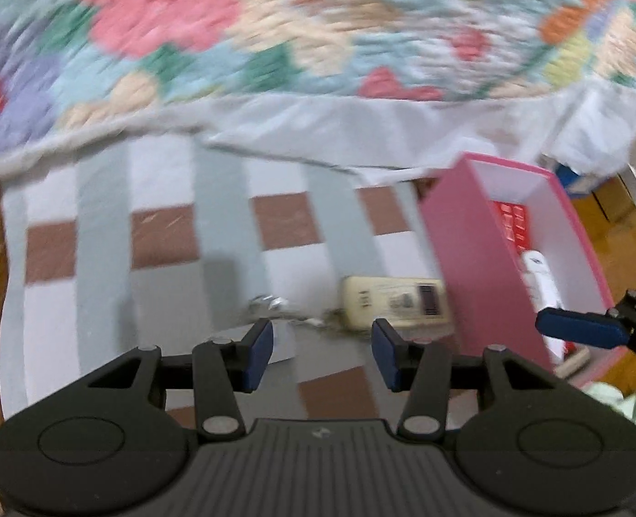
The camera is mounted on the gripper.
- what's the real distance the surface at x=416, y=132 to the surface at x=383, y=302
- Approximately 215 mm
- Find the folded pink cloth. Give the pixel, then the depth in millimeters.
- Can't see any folded pink cloth
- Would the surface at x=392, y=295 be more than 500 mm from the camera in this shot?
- No
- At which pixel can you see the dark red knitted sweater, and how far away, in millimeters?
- Not found
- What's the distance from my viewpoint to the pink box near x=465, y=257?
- Approximately 361 mm
